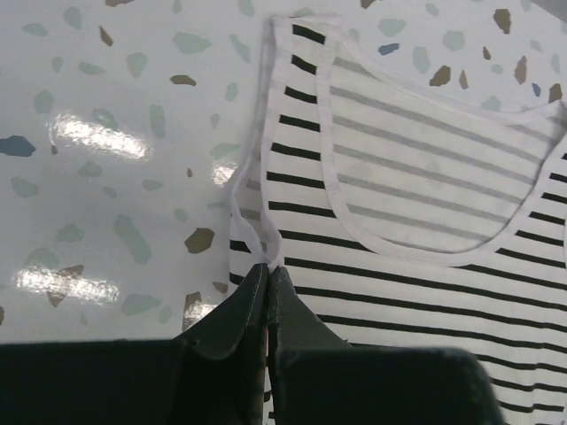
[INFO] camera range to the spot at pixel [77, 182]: 19.2 centimetres.
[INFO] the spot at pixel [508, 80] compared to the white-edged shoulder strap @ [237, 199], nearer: The white-edged shoulder strap @ [237, 199].
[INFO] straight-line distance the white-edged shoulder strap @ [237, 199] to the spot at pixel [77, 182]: 9.1 centimetres.
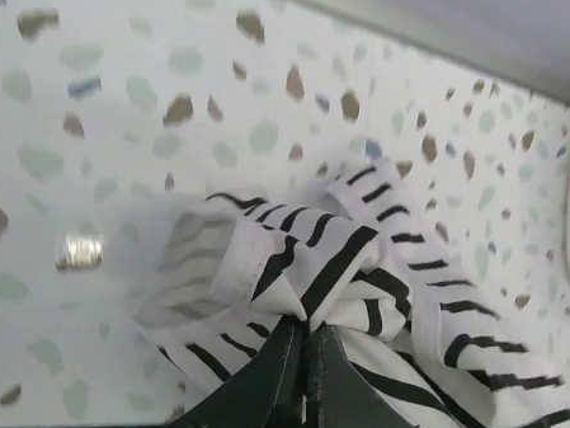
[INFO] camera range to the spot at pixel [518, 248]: 38.6 centimetres.
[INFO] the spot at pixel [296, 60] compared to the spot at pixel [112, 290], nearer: The spot at pixel [112, 290].
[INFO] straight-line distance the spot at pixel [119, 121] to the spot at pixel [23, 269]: 8.5 centimetres.
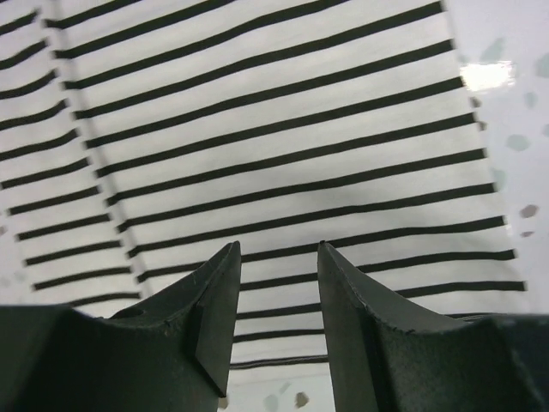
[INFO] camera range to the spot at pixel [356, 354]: 7.4 centimetres.
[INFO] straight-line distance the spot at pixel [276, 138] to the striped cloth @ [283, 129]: 0.7 centimetres.
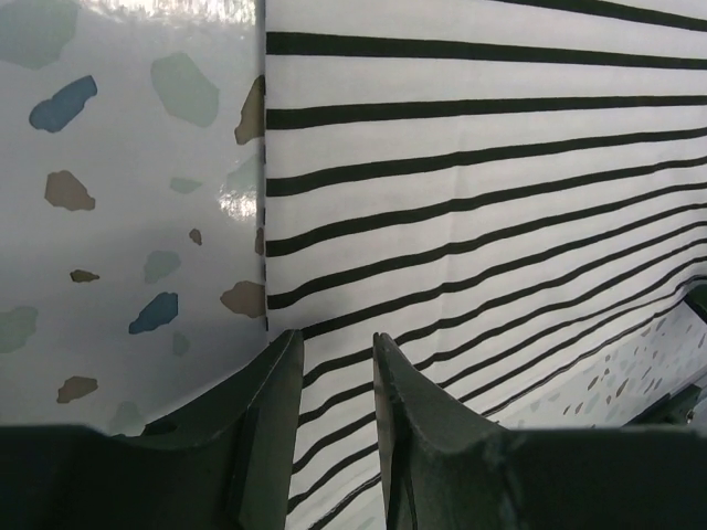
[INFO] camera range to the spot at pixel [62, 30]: 9.0 centimetres.
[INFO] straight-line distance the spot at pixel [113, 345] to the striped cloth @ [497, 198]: 15.6 centimetres.
